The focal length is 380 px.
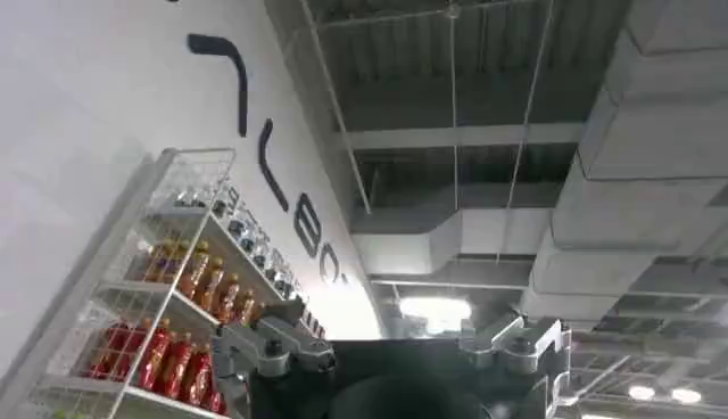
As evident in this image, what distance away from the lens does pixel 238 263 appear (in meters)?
1.210

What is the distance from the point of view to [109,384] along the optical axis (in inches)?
28.01

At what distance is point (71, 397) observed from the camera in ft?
2.562

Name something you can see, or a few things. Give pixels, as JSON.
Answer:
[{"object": "ceiling", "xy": [501, 115]}]

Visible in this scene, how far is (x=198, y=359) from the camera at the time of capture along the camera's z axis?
0.889 meters

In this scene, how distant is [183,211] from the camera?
105.5cm

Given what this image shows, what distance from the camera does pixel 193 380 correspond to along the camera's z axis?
854mm
